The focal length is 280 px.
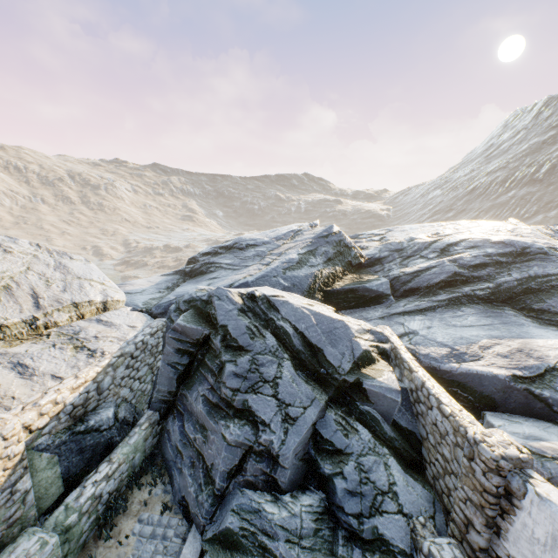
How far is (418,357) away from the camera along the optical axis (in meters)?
9.41

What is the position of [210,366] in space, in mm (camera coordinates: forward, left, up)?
(7586, 1861, -2382)

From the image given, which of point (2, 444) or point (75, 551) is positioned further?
point (75, 551)

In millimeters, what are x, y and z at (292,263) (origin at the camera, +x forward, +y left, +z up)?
(12367, -599, 676)

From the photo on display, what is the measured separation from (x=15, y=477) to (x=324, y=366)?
21.5 ft

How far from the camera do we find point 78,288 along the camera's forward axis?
1270cm

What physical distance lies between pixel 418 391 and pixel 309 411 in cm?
303

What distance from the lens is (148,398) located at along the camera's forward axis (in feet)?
31.5

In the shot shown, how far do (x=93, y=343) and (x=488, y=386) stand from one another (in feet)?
40.9

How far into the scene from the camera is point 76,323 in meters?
10.7

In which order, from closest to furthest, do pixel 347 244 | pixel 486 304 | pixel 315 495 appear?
pixel 315 495, pixel 486 304, pixel 347 244

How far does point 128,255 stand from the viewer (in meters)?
72.8

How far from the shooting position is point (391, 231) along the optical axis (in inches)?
814

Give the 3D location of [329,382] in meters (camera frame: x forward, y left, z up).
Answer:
(7.29, -1.31, -2.70)

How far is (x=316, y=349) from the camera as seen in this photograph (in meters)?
7.70

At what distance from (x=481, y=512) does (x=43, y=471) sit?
8384mm

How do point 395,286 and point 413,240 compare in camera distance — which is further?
point 413,240

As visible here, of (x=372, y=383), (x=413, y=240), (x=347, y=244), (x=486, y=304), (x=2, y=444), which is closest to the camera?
(x=2, y=444)

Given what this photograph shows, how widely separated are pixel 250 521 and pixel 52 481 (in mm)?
4366

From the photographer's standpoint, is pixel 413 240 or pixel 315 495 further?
pixel 413 240

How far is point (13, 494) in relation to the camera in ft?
16.3

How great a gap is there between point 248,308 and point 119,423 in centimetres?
470

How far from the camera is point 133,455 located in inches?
293
